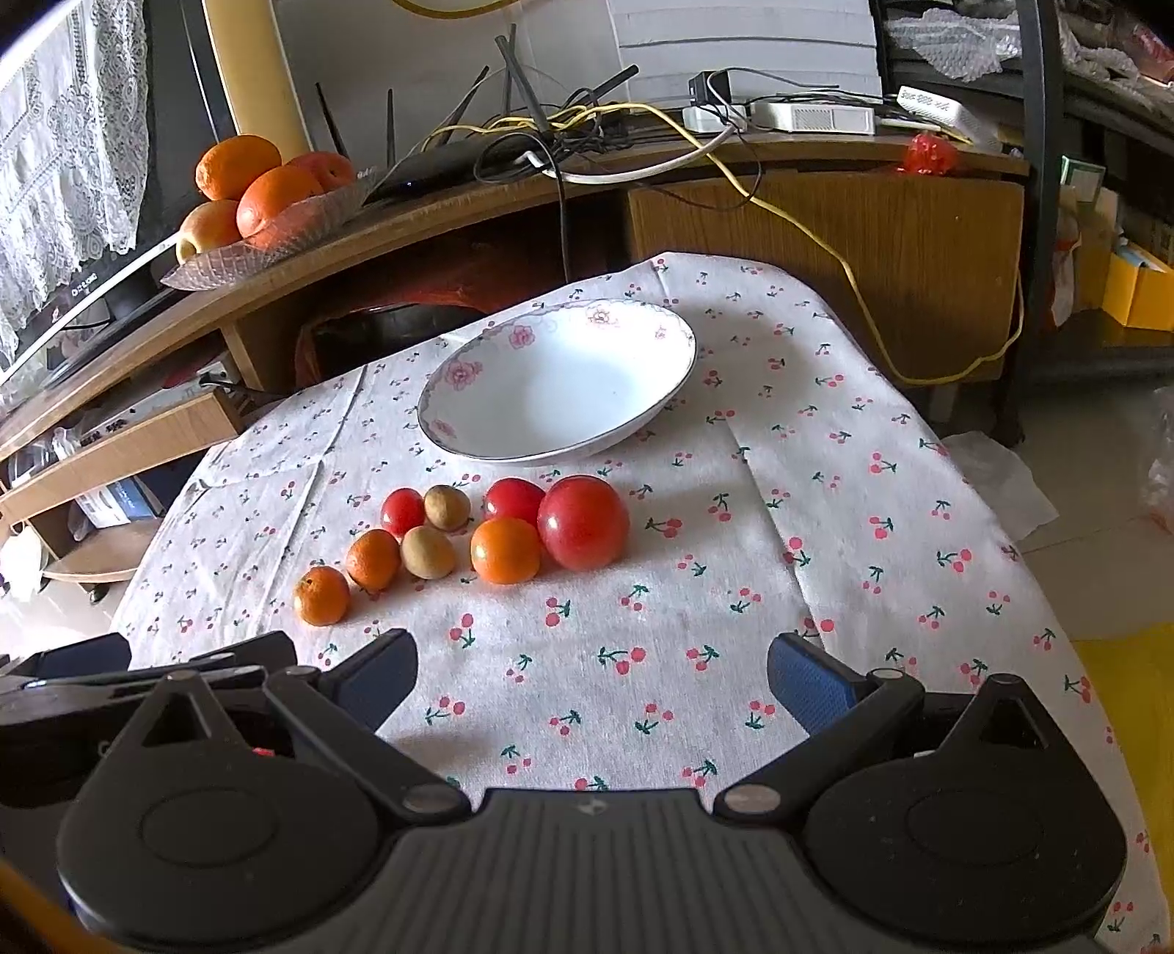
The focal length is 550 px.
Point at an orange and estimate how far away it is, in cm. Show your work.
Pixel: (505, 551)
Edges: (469, 550), (542, 550)
Size in pixels = 542 - 469 = 73 px
Actual size ≈ 3.4 cm
Distance = focal length · actual size / size in pixels = 550 · 3.4 / 73 = 25.6 cm
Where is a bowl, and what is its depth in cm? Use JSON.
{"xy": [557, 382], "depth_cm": 36.6}
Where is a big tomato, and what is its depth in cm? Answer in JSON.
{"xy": [582, 522], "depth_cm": 23.5}
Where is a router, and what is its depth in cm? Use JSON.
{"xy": [450, 164], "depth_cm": 45.7}
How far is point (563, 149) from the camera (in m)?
0.410
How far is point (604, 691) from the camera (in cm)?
20.7
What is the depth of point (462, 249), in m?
0.513
